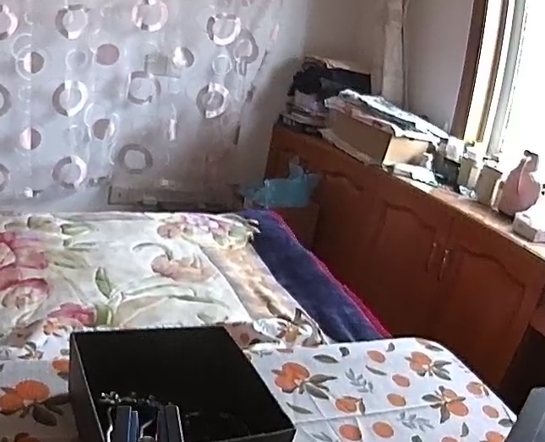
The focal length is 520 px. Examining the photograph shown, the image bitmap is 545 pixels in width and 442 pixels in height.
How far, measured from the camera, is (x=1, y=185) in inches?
76.65

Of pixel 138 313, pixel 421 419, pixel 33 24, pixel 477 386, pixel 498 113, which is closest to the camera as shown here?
pixel 421 419

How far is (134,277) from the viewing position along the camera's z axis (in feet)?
3.824

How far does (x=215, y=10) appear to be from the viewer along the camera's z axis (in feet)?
7.019

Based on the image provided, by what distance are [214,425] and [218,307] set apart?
752 millimetres

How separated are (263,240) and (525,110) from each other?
1289 mm

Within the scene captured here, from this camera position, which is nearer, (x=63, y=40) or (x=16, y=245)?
(x=16, y=245)

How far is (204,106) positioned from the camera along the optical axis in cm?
226.5

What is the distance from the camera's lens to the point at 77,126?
203.8 cm

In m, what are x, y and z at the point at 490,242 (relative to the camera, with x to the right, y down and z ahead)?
(0.675, 0.045, 1.501)

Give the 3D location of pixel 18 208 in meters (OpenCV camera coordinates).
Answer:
(-1.067, -0.072, 2.021)

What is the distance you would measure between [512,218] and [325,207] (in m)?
0.790

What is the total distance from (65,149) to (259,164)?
36.46 inches

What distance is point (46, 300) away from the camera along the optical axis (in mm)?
974

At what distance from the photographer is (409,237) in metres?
1.793

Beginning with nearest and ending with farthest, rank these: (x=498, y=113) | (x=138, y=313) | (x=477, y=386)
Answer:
(x=477, y=386) → (x=138, y=313) → (x=498, y=113)

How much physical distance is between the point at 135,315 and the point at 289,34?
1780 mm

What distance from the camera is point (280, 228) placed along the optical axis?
5.319 ft

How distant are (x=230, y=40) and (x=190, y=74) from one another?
0.239 m

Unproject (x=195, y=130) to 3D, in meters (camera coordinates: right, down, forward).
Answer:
(-0.330, -0.407, 2.282)

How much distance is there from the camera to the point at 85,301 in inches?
39.86

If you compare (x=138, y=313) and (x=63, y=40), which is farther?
(x=63, y=40)

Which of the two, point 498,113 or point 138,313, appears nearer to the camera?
point 138,313
